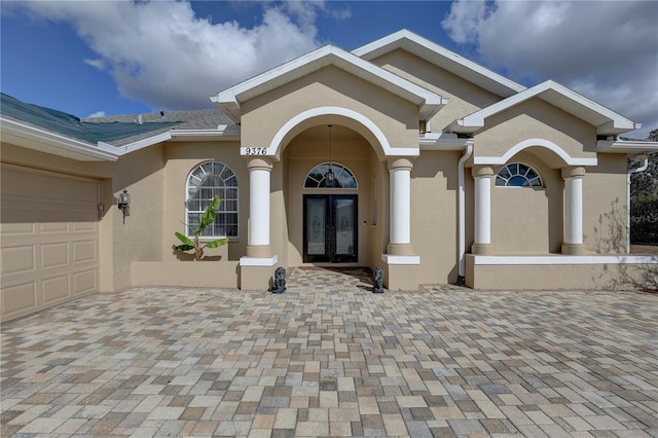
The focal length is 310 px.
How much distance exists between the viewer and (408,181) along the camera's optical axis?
7.50 metres

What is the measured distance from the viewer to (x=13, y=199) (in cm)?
528

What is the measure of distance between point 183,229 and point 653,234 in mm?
22100

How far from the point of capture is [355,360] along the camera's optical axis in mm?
3961

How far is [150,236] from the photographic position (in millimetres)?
8328

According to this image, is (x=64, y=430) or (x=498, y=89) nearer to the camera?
(x=64, y=430)

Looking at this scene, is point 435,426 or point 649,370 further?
point 649,370

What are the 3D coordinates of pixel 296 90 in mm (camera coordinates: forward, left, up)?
(7371, 780, 3081)

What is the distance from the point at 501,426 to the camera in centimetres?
272

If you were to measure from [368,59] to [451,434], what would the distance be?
31.0 ft

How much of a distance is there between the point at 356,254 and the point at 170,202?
607 cm

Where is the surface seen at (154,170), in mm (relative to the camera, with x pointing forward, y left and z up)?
(8461, 4815, 1349)

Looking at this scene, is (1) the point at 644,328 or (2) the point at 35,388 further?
(1) the point at 644,328

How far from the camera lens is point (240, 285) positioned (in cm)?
749

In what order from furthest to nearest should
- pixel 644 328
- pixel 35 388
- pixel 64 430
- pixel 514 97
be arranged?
1. pixel 514 97
2. pixel 644 328
3. pixel 35 388
4. pixel 64 430

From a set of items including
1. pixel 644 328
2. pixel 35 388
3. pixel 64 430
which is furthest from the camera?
pixel 644 328

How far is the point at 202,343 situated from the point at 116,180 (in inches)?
196

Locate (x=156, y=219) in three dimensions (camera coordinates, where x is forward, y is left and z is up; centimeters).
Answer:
(860, 484, -1)

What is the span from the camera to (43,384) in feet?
11.1

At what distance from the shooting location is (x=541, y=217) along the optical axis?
27.8 feet

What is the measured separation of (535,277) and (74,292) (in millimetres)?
10607

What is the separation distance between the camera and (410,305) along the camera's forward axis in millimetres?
6246

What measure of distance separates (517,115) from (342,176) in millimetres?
5300
